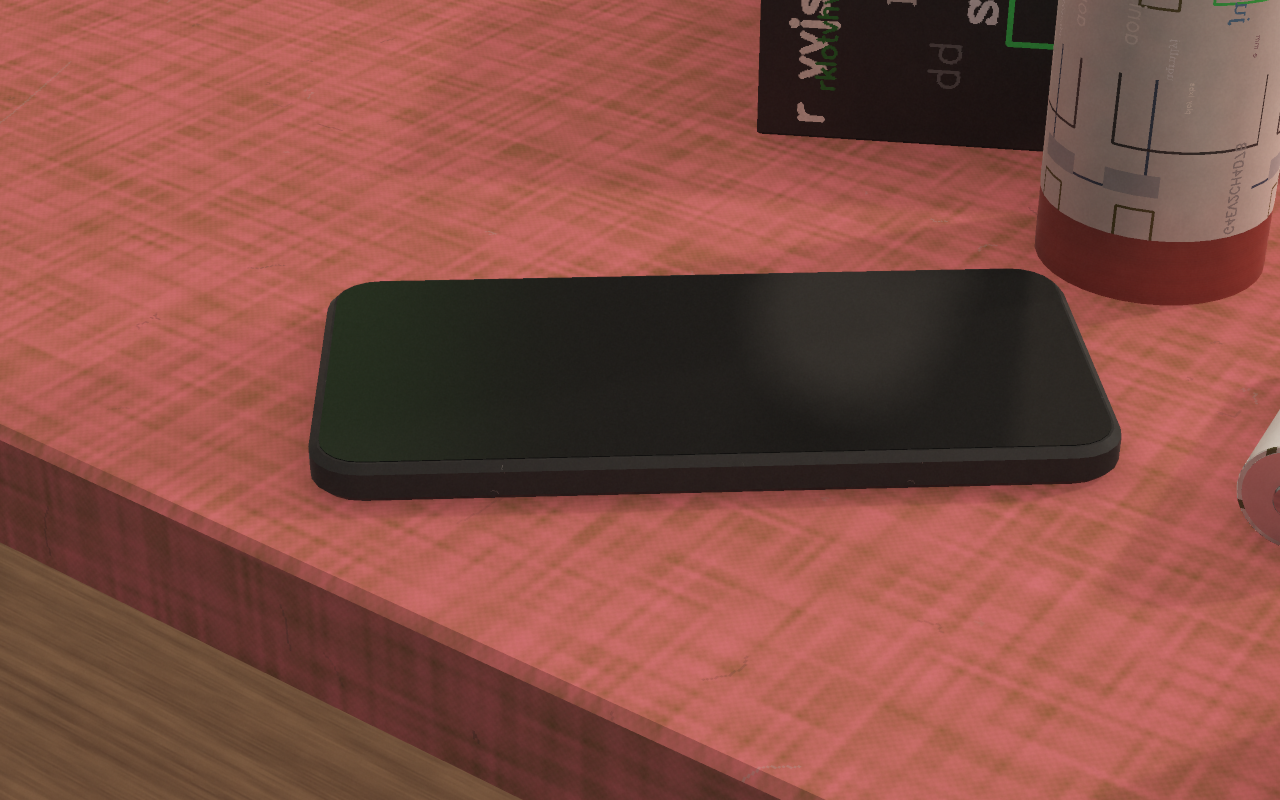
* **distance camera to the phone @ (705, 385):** 446 millimetres
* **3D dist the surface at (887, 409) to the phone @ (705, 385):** 35 millimetres
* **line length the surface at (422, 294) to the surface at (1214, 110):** 164 millimetres
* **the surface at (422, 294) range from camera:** 477 millimetres
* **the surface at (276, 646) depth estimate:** 423 millimetres
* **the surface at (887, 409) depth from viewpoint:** 439 millimetres
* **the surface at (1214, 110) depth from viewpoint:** 468 millimetres
